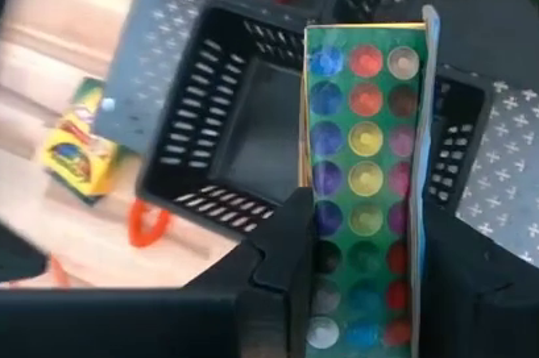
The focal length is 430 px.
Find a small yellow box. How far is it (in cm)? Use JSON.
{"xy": [81, 157], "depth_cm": 41.9}
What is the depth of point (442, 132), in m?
0.237
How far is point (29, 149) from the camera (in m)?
0.465
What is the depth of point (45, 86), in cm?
46.7
